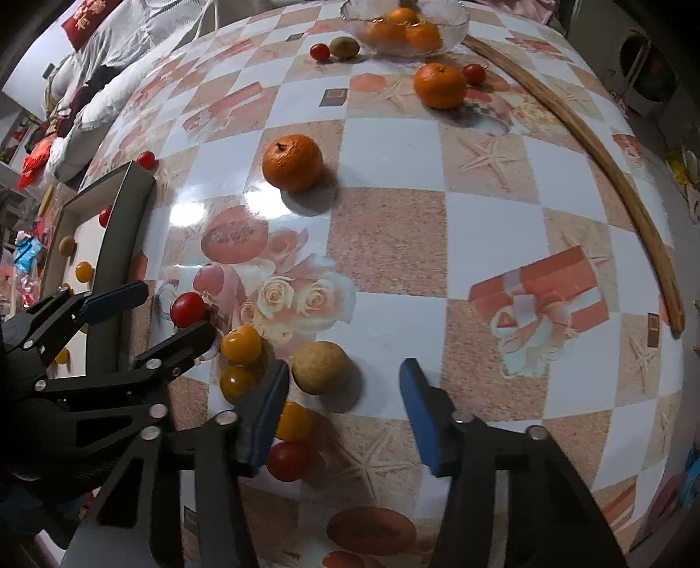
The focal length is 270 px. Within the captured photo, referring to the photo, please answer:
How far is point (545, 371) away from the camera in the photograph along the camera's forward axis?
11.2 centimetres

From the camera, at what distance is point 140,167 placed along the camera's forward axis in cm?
17.0

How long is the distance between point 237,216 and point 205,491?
0.159 meters

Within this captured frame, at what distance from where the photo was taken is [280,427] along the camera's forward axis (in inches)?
4.64

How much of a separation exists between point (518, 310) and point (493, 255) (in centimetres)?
3.3

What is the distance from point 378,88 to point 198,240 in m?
0.180

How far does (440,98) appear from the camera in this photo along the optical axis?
0.446 ft

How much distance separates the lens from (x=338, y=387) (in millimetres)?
132

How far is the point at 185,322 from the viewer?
13.8 cm

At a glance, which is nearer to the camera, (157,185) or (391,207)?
(391,207)

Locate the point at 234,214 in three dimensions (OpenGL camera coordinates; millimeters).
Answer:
(-73, 56, -163)

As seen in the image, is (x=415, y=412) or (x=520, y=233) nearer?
(x=415, y=412)

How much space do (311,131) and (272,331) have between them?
141 mm

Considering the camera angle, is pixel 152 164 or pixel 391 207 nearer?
pixel 391 207

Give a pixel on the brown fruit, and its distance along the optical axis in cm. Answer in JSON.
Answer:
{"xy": [320, 367], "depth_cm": 11.3}

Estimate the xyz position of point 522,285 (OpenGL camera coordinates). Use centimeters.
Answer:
(9.7, 0.7, -12.3)

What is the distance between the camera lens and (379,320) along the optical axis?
5.29 inches

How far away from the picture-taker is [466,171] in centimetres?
14.0
